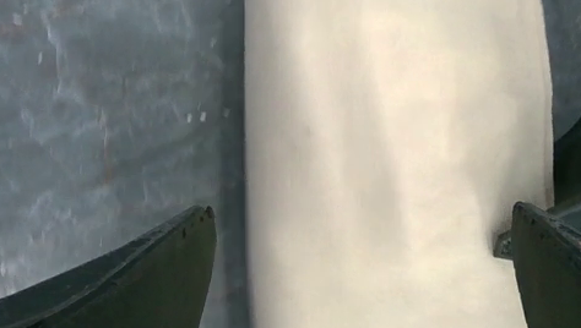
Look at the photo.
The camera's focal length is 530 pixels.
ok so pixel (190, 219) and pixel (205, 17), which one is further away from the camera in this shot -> pixel (205, 17)
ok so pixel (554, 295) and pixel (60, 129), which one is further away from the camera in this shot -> pixel (60, 129)
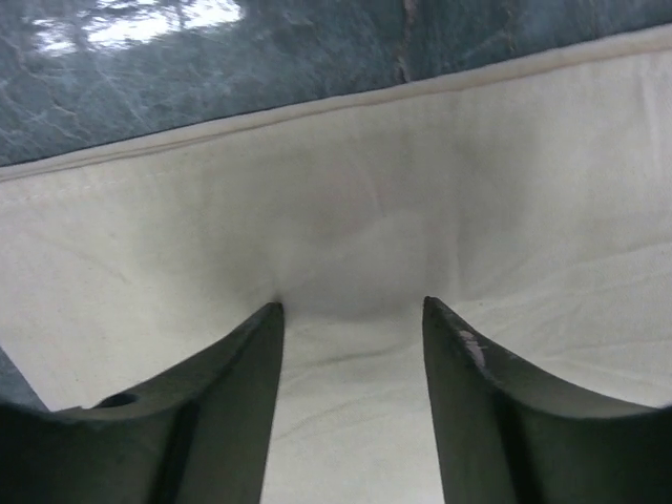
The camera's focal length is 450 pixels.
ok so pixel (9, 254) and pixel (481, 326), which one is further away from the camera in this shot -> pixel (481, 326)
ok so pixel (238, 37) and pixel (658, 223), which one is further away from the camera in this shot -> pixel (658, 223)
